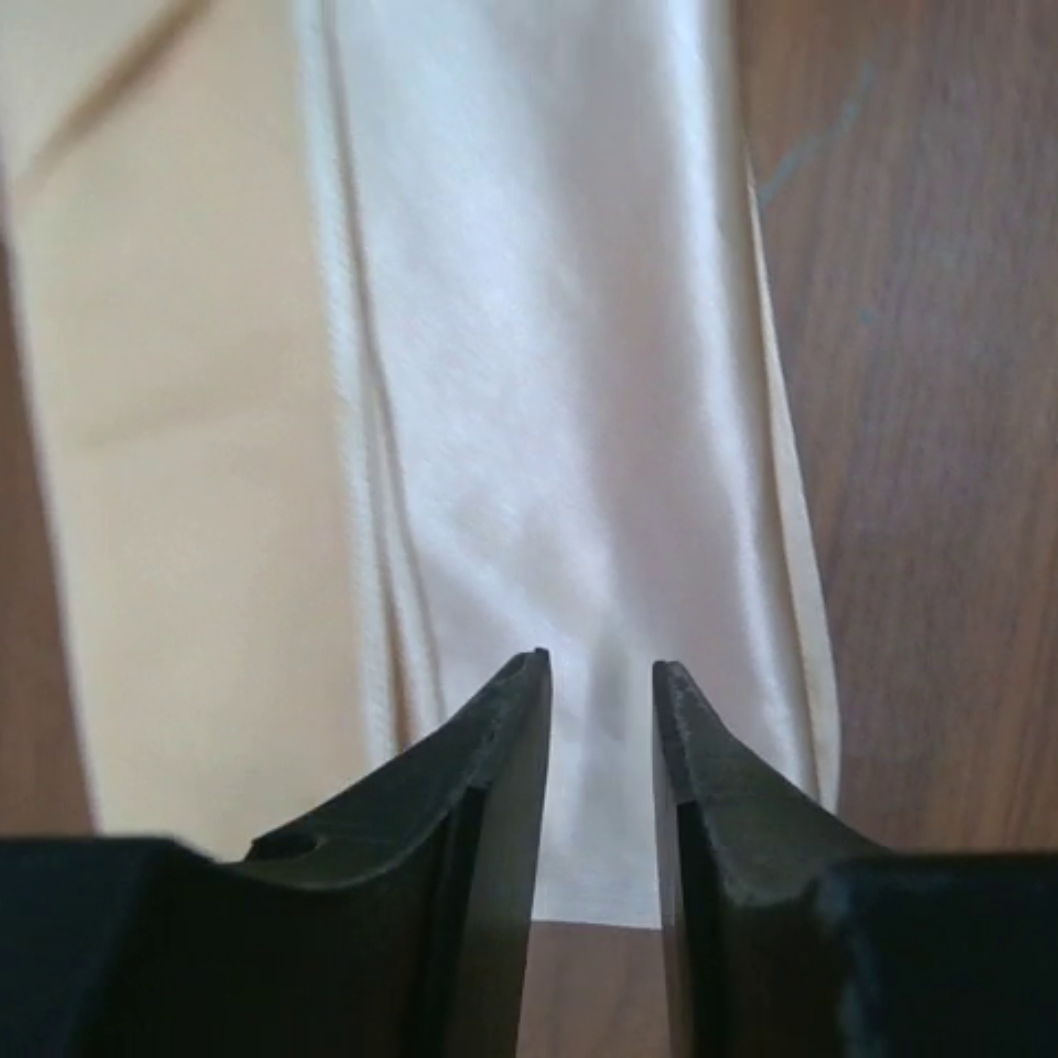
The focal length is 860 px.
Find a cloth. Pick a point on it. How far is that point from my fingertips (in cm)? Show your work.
Where the fingertips would meet: at (599, 678), depth ≈ 14.8 cm
Cloth: at (404, 380), depth ≈ 19.6 cm
Forward = object depth - fingertip depth = 19.6 - 14.8 = 4.8 cm
Right of the fingertips ≈ -4.7 cm
Down from the fingertips ≈ -6.0 cm
Straight-line distance = sqrt(forward^2 + right^2 + down^2) = sqrt(4.8^2 + (-4.7)^2 + (-6.0)^2) = 9.0 cm
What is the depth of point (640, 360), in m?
0.195
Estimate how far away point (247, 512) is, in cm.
20.3
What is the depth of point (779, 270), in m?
0.192
